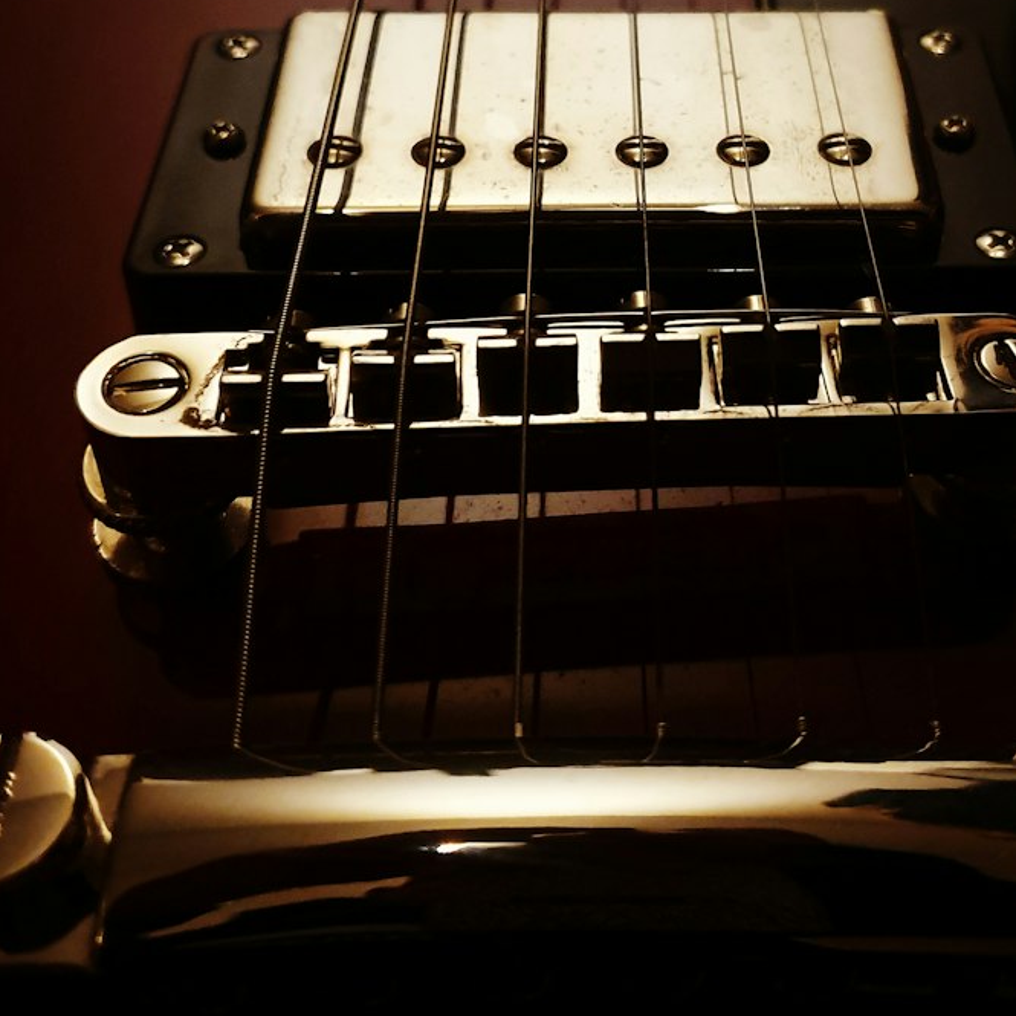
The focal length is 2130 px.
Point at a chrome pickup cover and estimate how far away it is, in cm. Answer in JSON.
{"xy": [593, 112], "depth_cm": 23.0}
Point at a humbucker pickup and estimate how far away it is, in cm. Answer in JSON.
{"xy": [598, 168], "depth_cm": 22.3}
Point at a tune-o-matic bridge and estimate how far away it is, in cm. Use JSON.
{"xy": [582, 411], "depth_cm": 19.7}
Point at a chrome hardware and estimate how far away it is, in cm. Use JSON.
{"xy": [550, 865], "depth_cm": 16.8}
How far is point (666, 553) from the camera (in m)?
0.206
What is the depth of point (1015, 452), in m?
0.201
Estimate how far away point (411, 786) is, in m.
0.172
